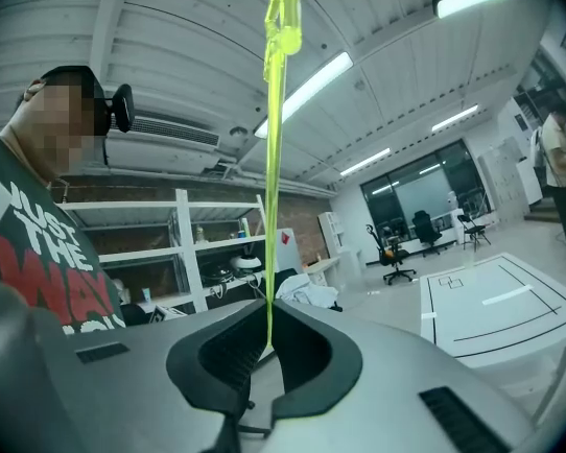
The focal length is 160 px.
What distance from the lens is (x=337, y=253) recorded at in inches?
164.83

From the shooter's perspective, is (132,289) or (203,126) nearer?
(132,289)

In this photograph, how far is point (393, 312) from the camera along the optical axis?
1829 mm

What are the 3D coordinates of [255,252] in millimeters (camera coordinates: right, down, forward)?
(-402, 376, 2270)

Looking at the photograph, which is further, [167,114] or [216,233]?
[216,233]

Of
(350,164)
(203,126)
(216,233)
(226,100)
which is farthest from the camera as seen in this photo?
(350,164)

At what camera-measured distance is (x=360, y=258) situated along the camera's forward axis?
4917 mm

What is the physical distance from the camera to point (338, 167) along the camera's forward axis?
406.3 centimetres

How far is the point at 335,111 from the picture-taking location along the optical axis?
2.013 metres

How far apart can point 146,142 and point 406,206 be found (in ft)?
19.948

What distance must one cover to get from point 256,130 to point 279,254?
1.577 metres

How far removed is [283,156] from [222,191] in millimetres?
1354

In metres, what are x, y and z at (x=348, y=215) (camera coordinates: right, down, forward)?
(2.229, -0.364, 5.204)

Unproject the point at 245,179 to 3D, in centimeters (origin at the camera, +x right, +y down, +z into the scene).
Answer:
(-63.0, -81.3, 258.2)

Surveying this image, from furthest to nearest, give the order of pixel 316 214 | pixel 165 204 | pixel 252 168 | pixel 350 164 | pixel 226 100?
pixel 316 214 > pixel 350 164 > pixel 252 168 > pixel 226 100 > pixel 165 204

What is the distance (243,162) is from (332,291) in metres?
2.266

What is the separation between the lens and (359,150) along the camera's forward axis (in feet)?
9.800

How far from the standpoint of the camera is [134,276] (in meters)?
1.315

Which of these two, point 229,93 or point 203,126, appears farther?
point 203,126

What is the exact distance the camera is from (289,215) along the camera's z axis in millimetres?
3648

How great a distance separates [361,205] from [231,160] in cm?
435.2

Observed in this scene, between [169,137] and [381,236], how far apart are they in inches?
224.60

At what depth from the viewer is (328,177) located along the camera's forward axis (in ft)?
15.167
